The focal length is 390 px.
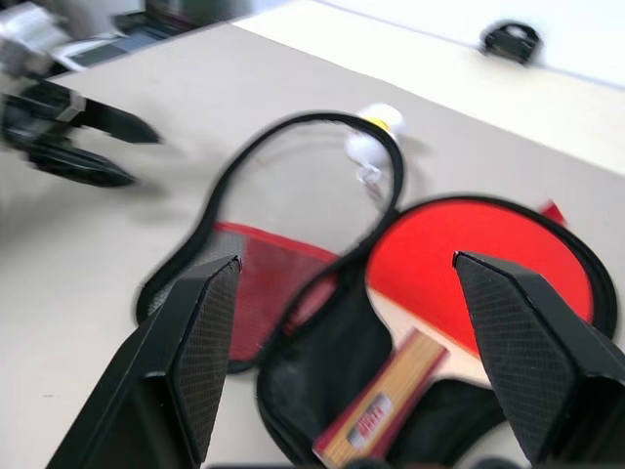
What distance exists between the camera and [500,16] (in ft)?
1.98

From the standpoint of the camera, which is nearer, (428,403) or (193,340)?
(193,340)

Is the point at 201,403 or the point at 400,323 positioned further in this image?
the point at 400,323

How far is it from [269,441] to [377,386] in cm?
7.2

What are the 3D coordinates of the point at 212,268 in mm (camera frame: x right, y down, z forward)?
(-22, 8, 88)

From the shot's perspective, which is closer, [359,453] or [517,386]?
[517,386]

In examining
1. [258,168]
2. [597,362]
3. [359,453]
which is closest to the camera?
[597,362]

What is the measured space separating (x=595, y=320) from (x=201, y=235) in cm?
30.1

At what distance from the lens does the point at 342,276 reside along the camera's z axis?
0.958 feet

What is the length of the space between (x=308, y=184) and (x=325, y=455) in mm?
249

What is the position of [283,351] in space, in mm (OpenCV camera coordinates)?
(-15, 77, 253)

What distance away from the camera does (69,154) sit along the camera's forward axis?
31.3 cm

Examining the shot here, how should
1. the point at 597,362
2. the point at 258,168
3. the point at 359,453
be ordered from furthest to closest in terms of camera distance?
the point at 258,168 → the point at 359,453 → the point at 597,362

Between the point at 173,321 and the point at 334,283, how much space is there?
22.4 centimetres

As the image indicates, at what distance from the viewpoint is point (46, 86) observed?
309mm

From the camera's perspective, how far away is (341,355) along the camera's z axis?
251mm

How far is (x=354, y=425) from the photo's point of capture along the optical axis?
0.21m

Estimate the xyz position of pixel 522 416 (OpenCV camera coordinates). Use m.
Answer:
(0.042, 0.035, 0.074)

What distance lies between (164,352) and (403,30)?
0.78 meters

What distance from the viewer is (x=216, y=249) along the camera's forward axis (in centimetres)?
31.9

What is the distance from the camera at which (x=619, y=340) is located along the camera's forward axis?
26.1cm

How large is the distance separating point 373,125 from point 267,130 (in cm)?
11.5

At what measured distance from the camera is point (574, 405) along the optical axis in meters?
0.06
